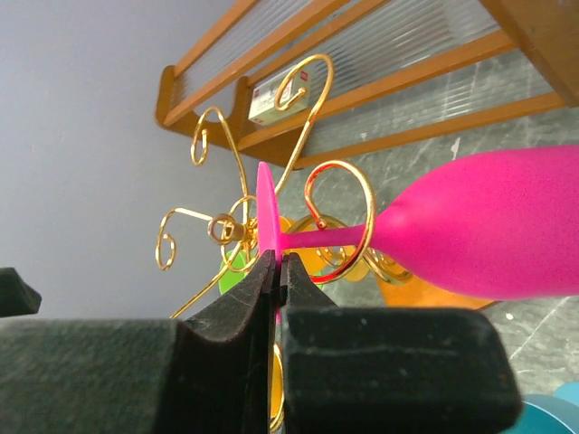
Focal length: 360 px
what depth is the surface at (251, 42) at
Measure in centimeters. About 38.2 cm from the camera.
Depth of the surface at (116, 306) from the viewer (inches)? Somewhere near 30.0 in.
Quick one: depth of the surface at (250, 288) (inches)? The camera is 3.9 in from the surface at (250, 288).
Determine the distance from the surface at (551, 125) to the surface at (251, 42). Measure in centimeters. Close to 34.8 cm.
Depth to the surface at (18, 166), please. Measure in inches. About 24.8 in.
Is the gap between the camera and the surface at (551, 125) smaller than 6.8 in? Nope.
